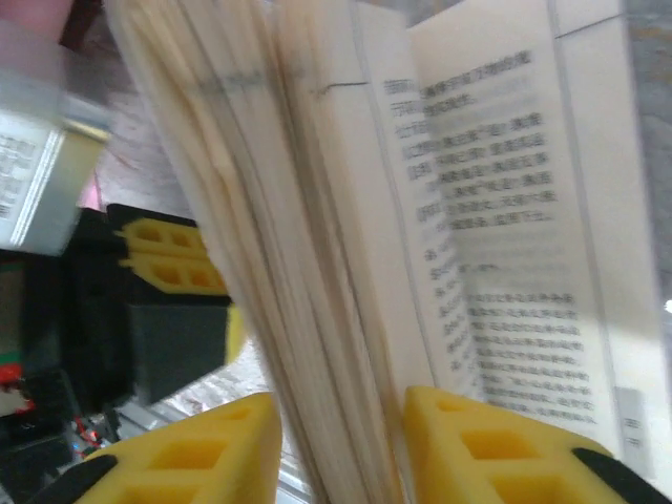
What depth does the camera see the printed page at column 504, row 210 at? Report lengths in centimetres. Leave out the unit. 11.7
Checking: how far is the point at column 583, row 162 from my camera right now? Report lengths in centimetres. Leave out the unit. 10.2
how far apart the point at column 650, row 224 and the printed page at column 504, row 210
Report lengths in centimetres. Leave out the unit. 3.4
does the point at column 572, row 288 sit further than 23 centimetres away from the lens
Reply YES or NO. NO
